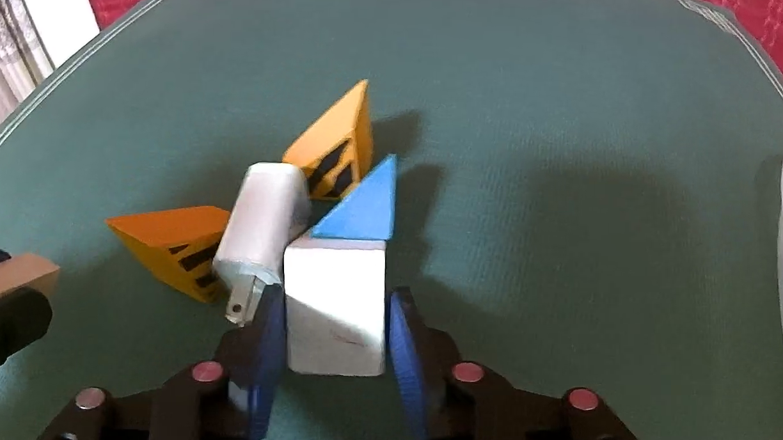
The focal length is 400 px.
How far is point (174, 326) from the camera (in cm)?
13.6
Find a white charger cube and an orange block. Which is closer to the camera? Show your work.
White charger cube: at (334, 281), depth ≈ 11.3 cm
Orange block: at (331, 151), depth ≈ 14.2 cm
Compare the depths: 11.3 < 14.2
Closer to the camera: white charger cube
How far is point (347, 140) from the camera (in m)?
0.14
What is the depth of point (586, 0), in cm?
27.7
